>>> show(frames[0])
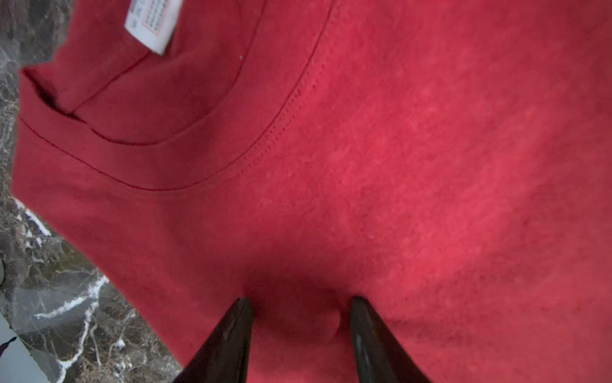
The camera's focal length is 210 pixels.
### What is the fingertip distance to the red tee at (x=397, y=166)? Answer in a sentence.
The red tee at (x=397, y=166) is 6.9 cm away.

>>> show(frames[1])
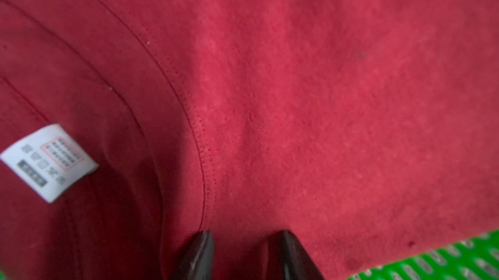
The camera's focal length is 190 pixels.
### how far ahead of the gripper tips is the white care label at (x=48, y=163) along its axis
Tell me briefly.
0.6 cm more.

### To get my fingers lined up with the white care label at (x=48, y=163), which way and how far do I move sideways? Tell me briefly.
8.8 cm left, approximately.

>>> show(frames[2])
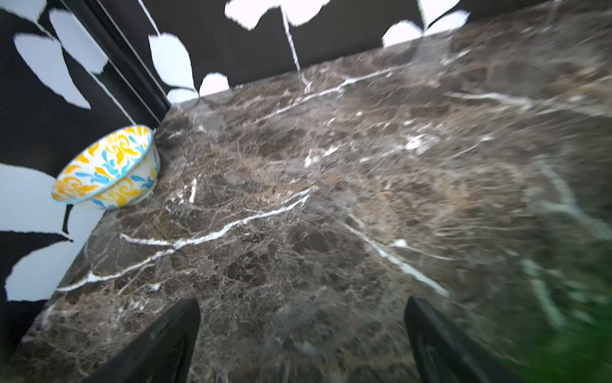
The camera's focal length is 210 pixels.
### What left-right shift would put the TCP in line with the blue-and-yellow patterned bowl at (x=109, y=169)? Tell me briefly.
27.3 cm left or so.

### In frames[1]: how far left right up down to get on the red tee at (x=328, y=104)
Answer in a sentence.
Correction is 3.7 cm right and 6.2 cm up.

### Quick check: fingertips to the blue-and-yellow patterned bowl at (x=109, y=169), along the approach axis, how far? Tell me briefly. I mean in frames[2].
21.9 cm or so.

